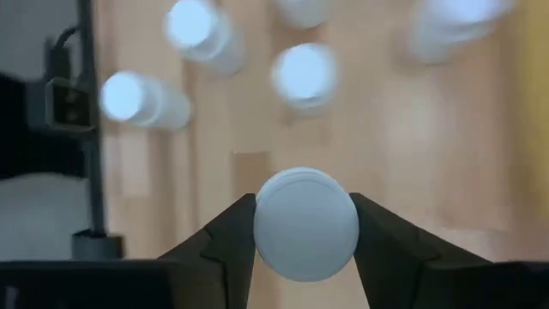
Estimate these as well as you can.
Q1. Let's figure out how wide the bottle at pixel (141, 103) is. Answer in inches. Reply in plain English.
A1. A grasp on the bottle at pixel (141, 103) requires a jaw opening of about 1.5 inches.

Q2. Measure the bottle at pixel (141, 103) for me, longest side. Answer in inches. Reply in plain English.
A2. The longest measurement of the bottle at pixel (141, 103) is around 2.9 inches.

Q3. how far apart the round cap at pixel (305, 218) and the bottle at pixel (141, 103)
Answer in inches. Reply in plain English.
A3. The straight-line distance between the round cap at pixel (305, 218) and the bottle at pixel (141, 103) is 6.4 inches.

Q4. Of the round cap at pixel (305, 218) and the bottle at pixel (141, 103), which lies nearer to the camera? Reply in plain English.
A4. Of the round cap at pixel (305, 218) and the bottle at pixel (141, 103), nearest the camera position is the round cap.

